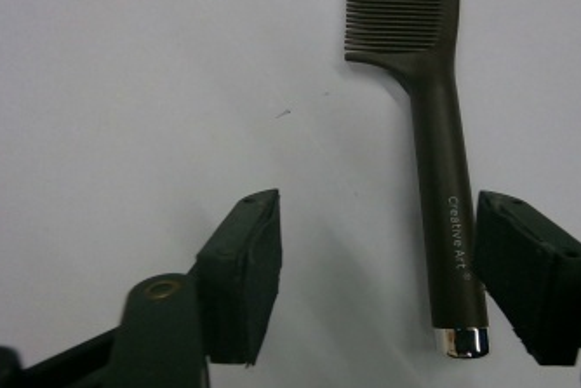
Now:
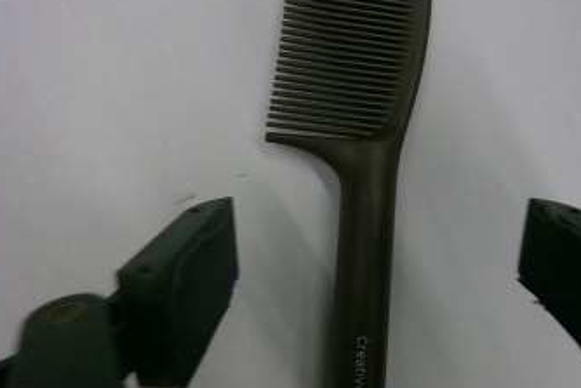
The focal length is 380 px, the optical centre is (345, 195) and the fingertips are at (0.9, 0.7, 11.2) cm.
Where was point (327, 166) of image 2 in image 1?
[396, 81]
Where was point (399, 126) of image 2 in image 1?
[450, 37]
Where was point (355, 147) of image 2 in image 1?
[416, 60]
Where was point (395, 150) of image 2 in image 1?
[452, 61]
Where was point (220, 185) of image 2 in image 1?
[309, 102]
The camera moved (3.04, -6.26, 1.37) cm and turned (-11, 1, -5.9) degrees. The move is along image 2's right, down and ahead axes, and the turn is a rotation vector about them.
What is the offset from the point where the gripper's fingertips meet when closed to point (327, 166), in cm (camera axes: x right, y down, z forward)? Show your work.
In image 1: (396, 81)
Lens distortion: small
With the camera's turn undone = (396, 81) rotated by (11, -1, 5.9) degrees = (409, 2)
Shift in y = 2 − 166 = -164 px
Pixels from centre = 2 − 195 = -193 px
Depth = (focal length × move down − pixels from centre × move ahead) / shift = (380 × (-6.26) − (-193) × 1.37) / (-164) = (-2378.8 − (-264.41)) / (-164) = -2114.39 / (-164) = 12.9 cm
Right of the camera = (x − centre x) × depth / focal length = (327 − 345) × 12.9 / 380 = -0.6 cm
Down from the camera = (y − centre y) × depth / focal length = (166 − 195) × 12.9 / 380 = -1.0 cm
From the fingertips = (right, down, depth) − fingertips = (-0.6, -1.0, 12.9) − (0.9, 0.7, 11.2) = (-1.5, -1.7, 1.7) cm
Between the fingers? no
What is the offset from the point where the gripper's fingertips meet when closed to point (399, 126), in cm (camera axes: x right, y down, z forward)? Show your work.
In image 1: (450, 37)
Lens distortion: small
With the camera's turn undone = (450, 37) rotated by (11, -1, 5.9) degrees = (475, -43)
Shift in y = -43 − 126 = -169 px
Pixels from centre = -43 − 195 = -238 px
Depth = (focal length × move down − pixels from centre × move ahead) / shift = (380 × (-6.26) − (-238) × 1.37) / (-169) = (-2378.8 − (-326.06)) / (-169) = -2052.74 / (-169) = 12.1 cm
Right of the camera = (x − centre x) × depth / focal length = (399 − 345) × 12.1 / 380 = 1.7 cm
Down from the camera = (y − centre y) × depth / focal length = (126 − 195) × 12.1 / 380 = -2.2 cm
From the fingertips = (right, down, depth) − fingertips = (1.7, -2.2, 12.1) − (0.9, 0.7, 11.2) = (0.8, -2.9, 0.9) cm
Between the fingers? no
